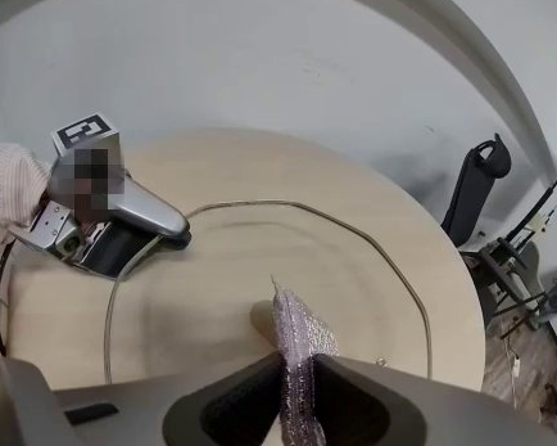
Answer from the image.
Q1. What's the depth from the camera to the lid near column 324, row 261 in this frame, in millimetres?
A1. 286

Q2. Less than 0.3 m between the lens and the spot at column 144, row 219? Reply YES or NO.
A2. YES

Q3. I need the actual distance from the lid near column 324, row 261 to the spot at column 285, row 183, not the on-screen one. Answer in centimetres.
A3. 23.2

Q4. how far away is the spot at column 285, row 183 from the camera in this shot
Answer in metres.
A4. 0.453

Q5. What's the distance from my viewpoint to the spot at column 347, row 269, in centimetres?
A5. 28.2

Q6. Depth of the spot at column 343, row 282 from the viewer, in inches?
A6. 10.3

